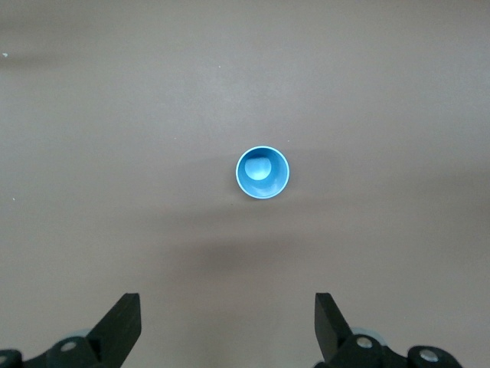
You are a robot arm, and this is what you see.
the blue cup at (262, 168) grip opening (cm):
9.0
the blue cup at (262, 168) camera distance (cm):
52.7
